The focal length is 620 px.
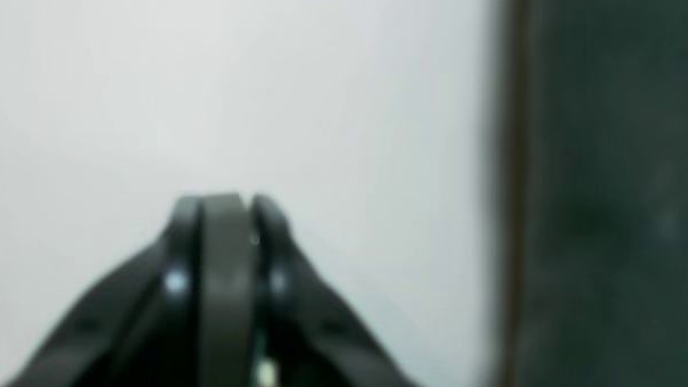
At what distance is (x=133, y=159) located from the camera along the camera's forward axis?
105 millimetres

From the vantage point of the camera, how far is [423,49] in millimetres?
110

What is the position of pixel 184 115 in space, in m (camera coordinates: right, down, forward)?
(-0.027, -0.013, 0.104)

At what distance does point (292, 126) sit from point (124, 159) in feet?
0.10

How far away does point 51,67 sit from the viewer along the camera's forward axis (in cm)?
10.2

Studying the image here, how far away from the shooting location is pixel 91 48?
0.10 metres

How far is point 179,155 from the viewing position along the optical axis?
105mm

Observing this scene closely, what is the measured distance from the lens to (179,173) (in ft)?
0.35

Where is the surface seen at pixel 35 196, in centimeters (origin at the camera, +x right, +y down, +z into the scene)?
(-5.6, 0.0, 10.5)

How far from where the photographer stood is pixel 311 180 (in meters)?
0.11

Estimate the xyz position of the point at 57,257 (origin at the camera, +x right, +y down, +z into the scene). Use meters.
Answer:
(-0.053, 0.012, 0.107)

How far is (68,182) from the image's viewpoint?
105 mm

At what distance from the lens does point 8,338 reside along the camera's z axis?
0.11 metres
